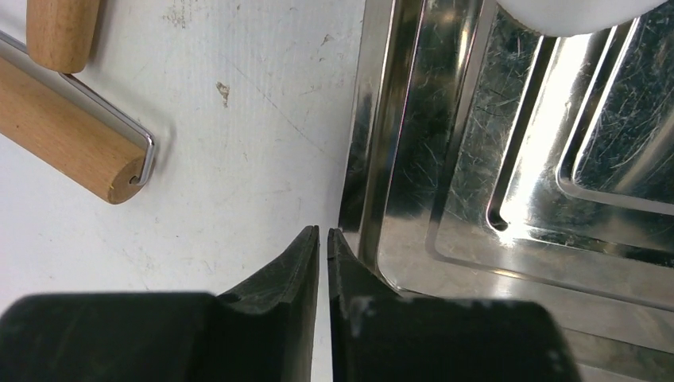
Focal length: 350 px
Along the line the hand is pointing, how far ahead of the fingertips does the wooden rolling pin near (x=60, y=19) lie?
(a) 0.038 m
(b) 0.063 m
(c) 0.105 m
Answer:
(b) 0.063 m
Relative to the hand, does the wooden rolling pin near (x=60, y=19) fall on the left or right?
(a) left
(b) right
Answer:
(a) left
